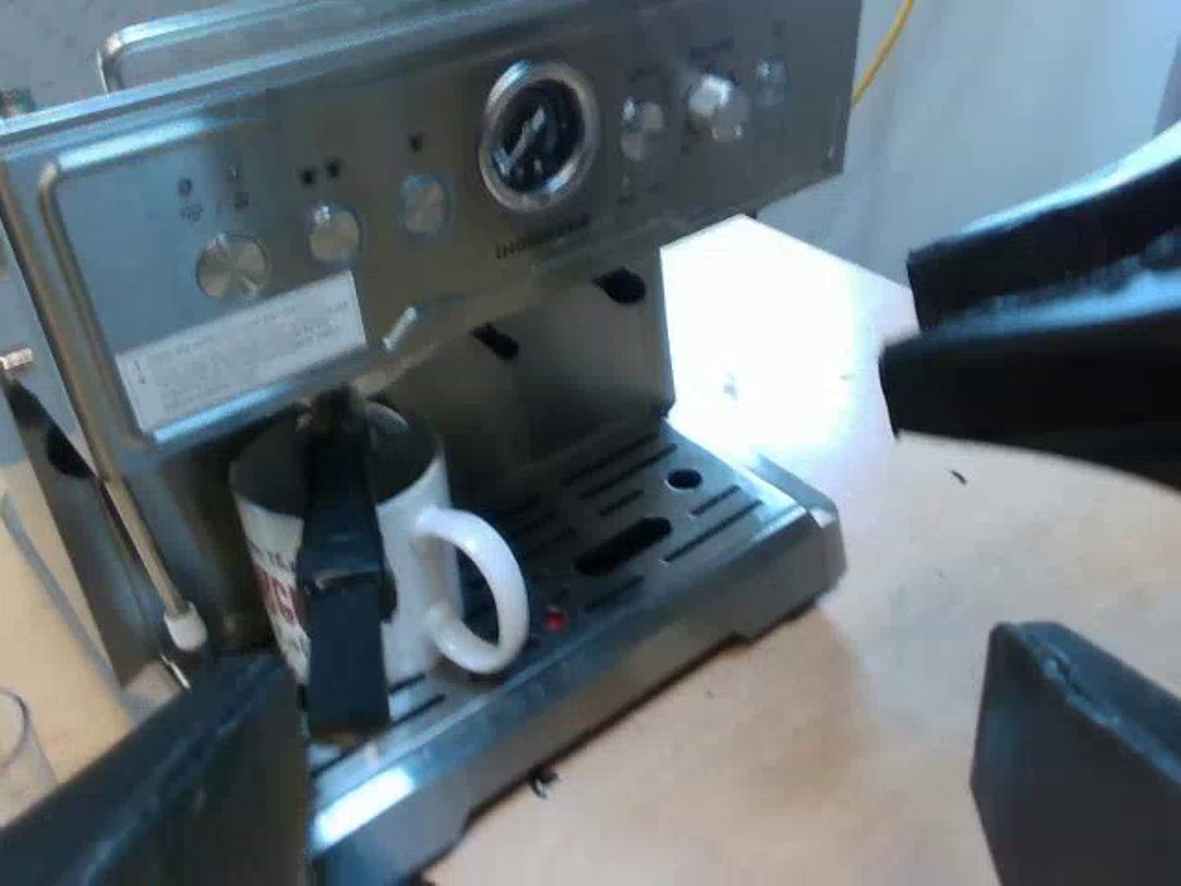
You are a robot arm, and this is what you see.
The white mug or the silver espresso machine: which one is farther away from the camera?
white mug
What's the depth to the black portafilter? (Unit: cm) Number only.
31.5
